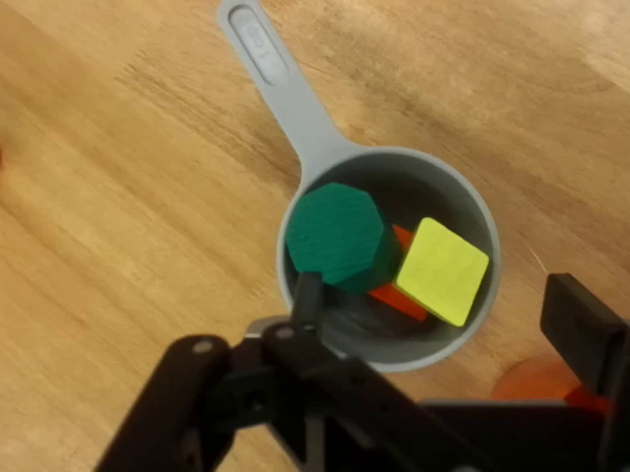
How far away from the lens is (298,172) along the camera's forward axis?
25.1cm

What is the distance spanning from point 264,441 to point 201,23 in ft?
0.72

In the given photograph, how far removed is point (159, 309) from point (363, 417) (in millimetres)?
189

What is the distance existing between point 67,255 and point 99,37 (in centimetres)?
12.0

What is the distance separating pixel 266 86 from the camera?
196 mm

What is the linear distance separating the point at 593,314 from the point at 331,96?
6.73 inches

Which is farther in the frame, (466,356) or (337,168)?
(466,356)

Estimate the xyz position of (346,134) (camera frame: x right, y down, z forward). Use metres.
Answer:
(0.016, -0.053, 0.250)

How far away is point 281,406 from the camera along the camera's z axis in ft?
0.39

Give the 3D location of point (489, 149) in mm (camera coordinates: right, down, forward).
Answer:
(89, -45, 242)

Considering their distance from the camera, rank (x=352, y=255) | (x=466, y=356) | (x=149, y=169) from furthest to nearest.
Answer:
(x=149, y=169), (x=466, y=356), (x=352, y=255)

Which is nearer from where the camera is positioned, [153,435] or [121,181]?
[153,435]

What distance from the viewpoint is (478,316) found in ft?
0.59

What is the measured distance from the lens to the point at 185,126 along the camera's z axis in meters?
0.26

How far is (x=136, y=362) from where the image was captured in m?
0.25

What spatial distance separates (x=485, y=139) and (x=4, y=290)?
26.0 cm

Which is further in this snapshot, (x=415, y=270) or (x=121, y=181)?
(x=121, y=181)

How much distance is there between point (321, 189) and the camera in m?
0.18

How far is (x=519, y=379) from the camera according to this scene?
213 mm

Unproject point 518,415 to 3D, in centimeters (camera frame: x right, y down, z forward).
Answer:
(4.0, 3.5, 9.1)

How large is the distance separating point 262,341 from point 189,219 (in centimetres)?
15.2

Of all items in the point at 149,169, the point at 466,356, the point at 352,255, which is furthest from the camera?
the point at 149,169

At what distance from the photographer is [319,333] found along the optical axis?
0.428ft
